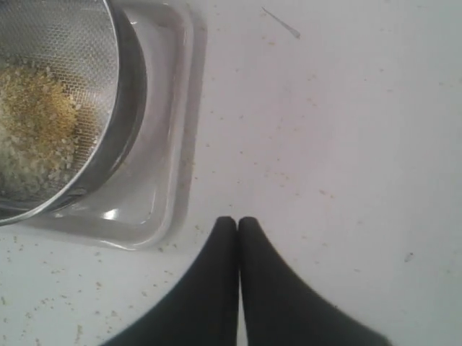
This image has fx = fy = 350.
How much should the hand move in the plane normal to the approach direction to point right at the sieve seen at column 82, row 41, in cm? left 11.5cm / up 6.0cm
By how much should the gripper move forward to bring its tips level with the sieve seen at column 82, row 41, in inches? 7.9in
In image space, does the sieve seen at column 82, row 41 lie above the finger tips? yes
